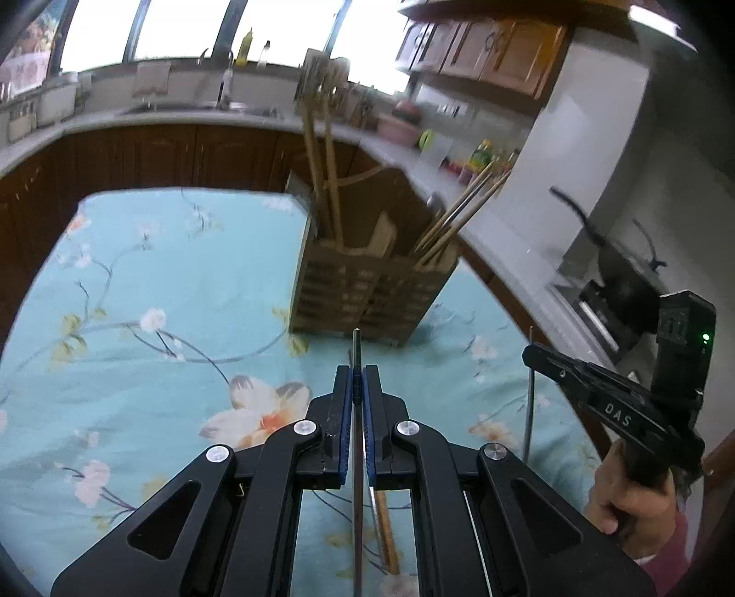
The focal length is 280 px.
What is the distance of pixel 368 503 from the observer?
19.0 centimetres

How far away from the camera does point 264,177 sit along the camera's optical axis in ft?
3.706

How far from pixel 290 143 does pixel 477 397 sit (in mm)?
1167

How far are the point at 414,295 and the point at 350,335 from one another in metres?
0.088

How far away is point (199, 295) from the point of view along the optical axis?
0.293m

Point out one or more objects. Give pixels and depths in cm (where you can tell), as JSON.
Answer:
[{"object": "slatted wooden utensil holder", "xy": [368, 294], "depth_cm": 27.9}, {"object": "thin metal chopstick", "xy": [356, 349]}, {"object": "turquoise floral cloth", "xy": [184, 285], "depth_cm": 29.5}]

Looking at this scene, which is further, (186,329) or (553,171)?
(553,171)

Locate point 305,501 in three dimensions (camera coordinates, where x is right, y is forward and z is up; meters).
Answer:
(-0.038, 0.178, -0.156)

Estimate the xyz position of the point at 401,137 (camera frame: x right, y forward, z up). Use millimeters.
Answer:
(271, 1398, 927)

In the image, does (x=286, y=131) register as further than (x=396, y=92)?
No

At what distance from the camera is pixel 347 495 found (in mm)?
192

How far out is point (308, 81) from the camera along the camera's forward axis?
1125mm

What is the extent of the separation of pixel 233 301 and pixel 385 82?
6.367 feet

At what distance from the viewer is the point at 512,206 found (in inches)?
31.96

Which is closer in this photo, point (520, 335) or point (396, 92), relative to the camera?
point (520, 335)

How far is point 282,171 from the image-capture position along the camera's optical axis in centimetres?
113.7

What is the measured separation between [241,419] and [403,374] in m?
0.179

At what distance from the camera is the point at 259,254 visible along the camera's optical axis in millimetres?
382
